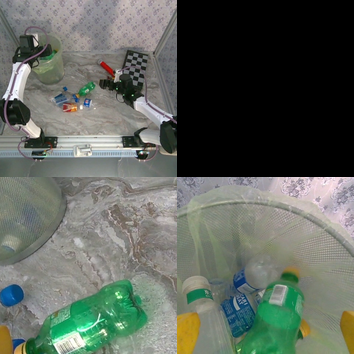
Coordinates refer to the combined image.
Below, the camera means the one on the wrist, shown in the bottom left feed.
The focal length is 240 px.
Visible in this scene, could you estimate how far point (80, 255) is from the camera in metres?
0.399

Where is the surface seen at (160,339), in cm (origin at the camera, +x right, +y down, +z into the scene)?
(8.0, 8.3, 26.2)

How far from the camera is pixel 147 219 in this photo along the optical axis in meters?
0.362

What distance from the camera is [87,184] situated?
501 mm

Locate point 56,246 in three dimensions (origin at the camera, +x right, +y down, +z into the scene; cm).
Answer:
(-5.7, -3.5, 44.3)

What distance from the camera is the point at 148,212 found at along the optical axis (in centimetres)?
36.9

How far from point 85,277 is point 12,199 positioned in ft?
0.561

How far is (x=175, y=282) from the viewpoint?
0.937 feet

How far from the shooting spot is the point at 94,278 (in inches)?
14.07

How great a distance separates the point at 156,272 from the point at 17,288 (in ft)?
0.708

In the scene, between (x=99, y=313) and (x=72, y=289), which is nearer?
(x=99, y=313)

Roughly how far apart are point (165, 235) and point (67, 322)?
0.180 meters

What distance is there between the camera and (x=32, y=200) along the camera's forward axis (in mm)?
418

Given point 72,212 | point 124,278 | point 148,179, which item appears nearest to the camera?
point 124,278

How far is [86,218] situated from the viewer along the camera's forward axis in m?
0.441

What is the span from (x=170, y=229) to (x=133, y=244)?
59 mm
